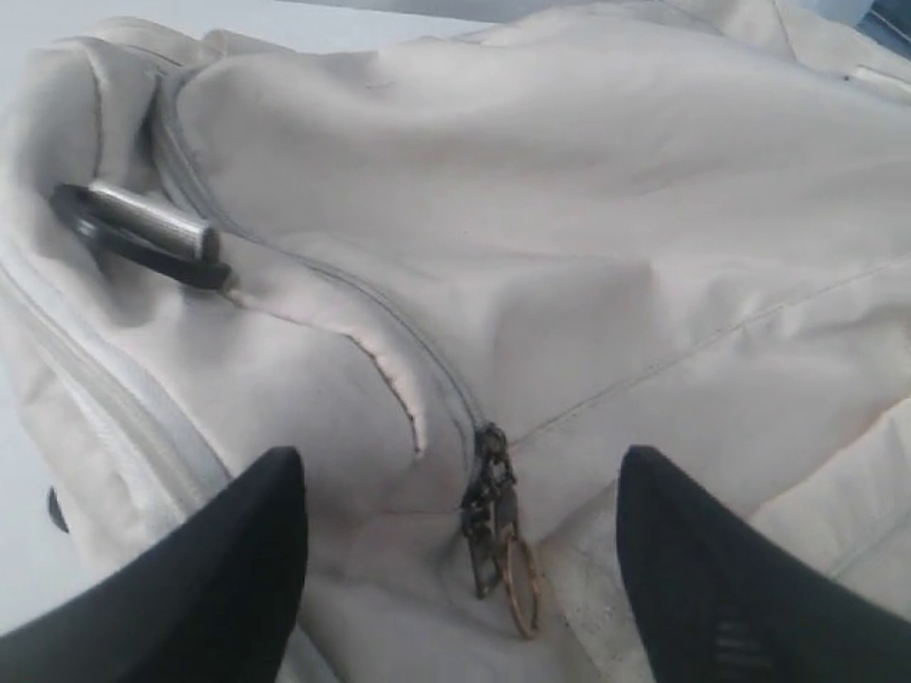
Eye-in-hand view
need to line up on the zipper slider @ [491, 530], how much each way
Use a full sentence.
For the TCP to aim directly at the zipper slider @ [491, 530], the required in-plane correction is 1.0cm right and 6.4cm down.
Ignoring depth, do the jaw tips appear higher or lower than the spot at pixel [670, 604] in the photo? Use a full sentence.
The jaw tips are higher in the photo.
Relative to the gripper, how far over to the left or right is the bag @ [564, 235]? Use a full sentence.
The lateral offset of the bag @ [564, 235] from the gripper fingertips is 4.8cm right.
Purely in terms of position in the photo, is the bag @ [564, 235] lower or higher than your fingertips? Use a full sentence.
The bag @ [564, 235] is higher in the photo.
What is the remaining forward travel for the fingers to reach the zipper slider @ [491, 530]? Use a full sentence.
To be level with the zipper slider @ [491, 530], the gripper must still advance 7.4cm.
